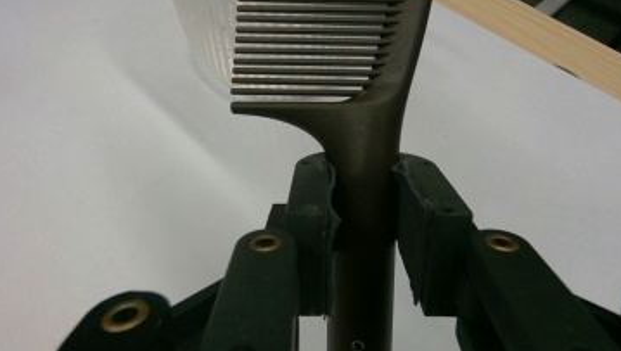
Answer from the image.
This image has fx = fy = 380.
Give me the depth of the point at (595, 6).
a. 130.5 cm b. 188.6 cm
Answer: a
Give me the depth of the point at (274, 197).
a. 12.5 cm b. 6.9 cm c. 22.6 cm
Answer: c
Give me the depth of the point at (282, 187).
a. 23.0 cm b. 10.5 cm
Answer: a
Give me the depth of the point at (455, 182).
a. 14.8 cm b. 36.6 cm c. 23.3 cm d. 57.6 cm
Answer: c
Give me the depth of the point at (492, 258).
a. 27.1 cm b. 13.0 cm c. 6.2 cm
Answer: c
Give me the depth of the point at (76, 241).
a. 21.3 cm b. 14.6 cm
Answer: a
